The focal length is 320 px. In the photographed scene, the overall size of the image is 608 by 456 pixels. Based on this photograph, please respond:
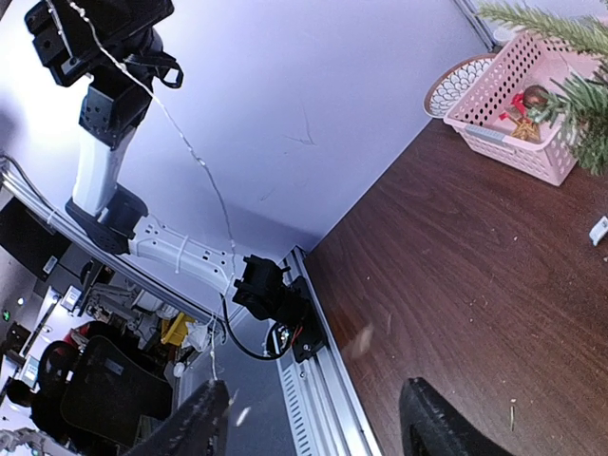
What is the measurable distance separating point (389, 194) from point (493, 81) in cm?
29.3

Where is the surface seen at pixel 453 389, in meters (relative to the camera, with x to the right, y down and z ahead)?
(0.158, 0.178, 0.296)

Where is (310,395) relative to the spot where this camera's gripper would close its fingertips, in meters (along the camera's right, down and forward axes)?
(0.000, 0.203, 0.353)

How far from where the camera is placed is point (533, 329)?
265 mm

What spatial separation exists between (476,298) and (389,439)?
0.642ft

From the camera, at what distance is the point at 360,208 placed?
65.8 centimetres

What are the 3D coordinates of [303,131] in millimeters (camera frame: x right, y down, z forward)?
(-11, -200, 664)

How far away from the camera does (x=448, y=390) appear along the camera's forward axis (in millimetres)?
300

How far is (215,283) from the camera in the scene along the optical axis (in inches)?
19.71

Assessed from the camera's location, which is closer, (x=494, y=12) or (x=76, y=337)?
(x=494, y=12)

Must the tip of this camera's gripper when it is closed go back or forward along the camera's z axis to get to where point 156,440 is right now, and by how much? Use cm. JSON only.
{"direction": "back", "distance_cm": 3.5}

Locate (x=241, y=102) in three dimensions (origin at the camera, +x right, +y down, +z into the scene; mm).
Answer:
(-136, -251, 611)

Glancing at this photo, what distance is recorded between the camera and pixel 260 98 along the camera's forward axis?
61.5cm

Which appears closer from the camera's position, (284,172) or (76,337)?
(284,172)

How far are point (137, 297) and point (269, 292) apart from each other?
63.0 centimetres

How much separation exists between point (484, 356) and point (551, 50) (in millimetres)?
541

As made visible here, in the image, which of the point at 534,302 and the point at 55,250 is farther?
the point at 55,250

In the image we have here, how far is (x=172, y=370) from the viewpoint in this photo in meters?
1.16

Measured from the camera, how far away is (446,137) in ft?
1.87

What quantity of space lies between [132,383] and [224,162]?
3.880 ft

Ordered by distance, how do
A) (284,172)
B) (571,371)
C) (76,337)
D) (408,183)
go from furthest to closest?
(76,337)
(284,172)
(408,183)
(571,371)

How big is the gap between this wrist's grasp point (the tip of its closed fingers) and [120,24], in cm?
22.1

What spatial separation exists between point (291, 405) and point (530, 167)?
1.632 ft

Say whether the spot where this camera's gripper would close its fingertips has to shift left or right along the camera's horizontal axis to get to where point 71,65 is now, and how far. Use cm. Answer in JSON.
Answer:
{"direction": "left", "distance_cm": 16.8}

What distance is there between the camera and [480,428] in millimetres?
245

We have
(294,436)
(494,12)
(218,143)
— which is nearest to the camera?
(494,12)

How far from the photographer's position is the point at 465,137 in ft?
1.50
